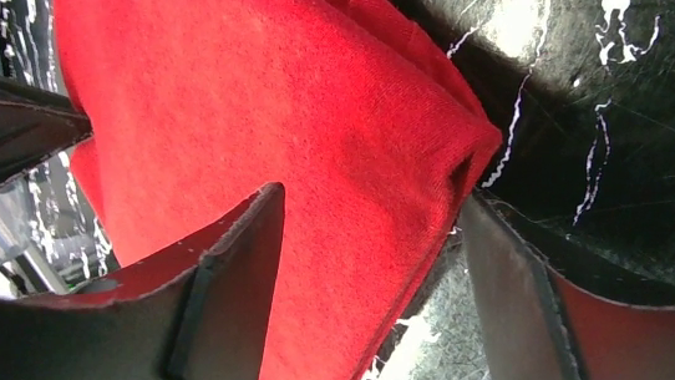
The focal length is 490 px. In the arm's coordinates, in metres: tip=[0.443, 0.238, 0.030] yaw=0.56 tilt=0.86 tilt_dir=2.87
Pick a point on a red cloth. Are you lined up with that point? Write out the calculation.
Red cloth: pixel (224, 74)
Spot straight below the gripper: (371, 193)
Gap right in the image ≈ -0.062 m
Gap up in the image ≈ 0.031 m
Image right, in the arm's axes = (cos(yaw), sin(yaw)) = (cos(0.56), sin(0.56)) = (0.847, 0.531)
Image up, in the arm's axes = (-sin(yaw), cos(yaw)) = (-0.531, 0.847)
Move = gap right * image right + gap up * image up = -0.062 * (0.847, 0.531) + 0.031 * (-0.531, 0.847) = (-0.069, -0.007) m
New position = tip + move = (0.443, 0.238) + (-0.069, -0.007) = (0.374, 0.231) m
Length of the move = sqrt((-0.069)^2 + (-0.007)^2) = 0.069 m
Lined up (within 0.02 m)? 0.069 >= 0.02, so no
